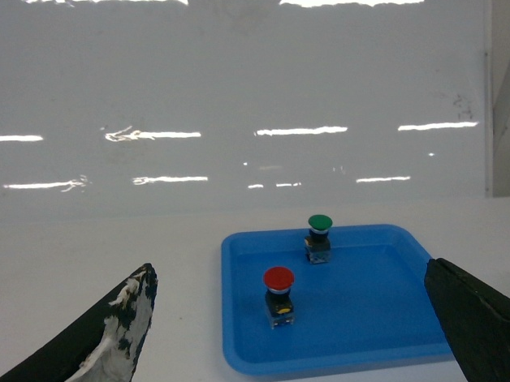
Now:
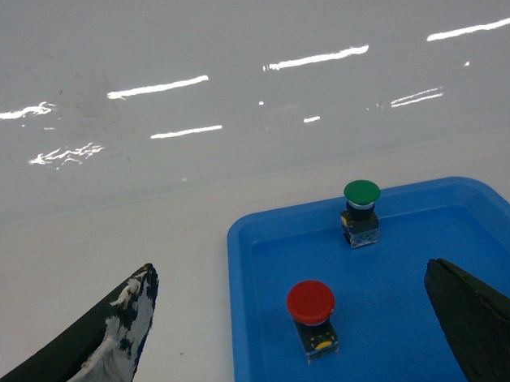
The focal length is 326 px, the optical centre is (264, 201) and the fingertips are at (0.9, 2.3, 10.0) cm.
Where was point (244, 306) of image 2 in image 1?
[231, 286]
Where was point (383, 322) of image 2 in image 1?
[326, 309]
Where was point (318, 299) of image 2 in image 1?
[283, 277]
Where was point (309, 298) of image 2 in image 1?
[277, 275]
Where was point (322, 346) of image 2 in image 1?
[283, 311]
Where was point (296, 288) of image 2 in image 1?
[270, 270]
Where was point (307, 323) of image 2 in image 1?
[275, 291]
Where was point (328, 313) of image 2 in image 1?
[289, 285]
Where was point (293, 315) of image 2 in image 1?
[267, 285]
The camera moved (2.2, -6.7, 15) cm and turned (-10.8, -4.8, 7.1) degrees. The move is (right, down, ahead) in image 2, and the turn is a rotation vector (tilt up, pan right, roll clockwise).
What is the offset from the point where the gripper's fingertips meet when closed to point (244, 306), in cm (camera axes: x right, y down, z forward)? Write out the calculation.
In image 1: (231, 286)
Lens distortion: small
Corrected for the turn = (231, 286) rotated by (10.8, 4.8, -7.1) degrees = (266, 224)
Shift in y = 224 − 306 = -82 px
Pixels from centre = 224 − 201 = 23 px
Depth = (focal length × move down − pixels from centre × move ahead) / shift = (326 × (-6.7) − 23 × 15) / (-82) = (-2184.2 − 345) / (-82) = -2529.2 / (-82) = 30.8 cm
Right of the camera = (x − centre x) × depth / focal length = (244 − 264) × 30.8 / 326 = -1.9 cm
Down from the camera = (y − centre y) × depth / focal length = (306 − 201) × 30.8 / 326 = 9.9 cm
Offset = (right, down, depth) − fingertips = (-1.9, 9.9, 30.8) − (0.9, 2.3, 10.0) = (-2.8, 7.6, 20.8) cm
Between the fingers? no
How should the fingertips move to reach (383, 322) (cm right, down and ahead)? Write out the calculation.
In image 1: (326, 309)
Lens distortion: small
Corrected for the turn = (326, 309) rotated by (10.8, 4.8, -7.1) degrees = (361, 236)
Shift in y = 236 − 322 = -86 px
Pixels from centre = 236 − 201 = 35 px
Depth = (focal length × move down − pixels from centre × move ahead) / shift = (326 × (-6.7) − 35 × 15) / (-86) = (-2184.2 − 525) / (-86) = -2709.2 / (-86) = 31.5 cm
Right of the camera ≈ 11.6 cm
Down from the camera ≈ 11.8 cm
Offset = (right, down, depth) − fingertips = (11.6, 11.8, 31.5) − (0.9, 2.3, 10.0) = (10.7, 9.5, 21.5) cm
Between the fingers? no
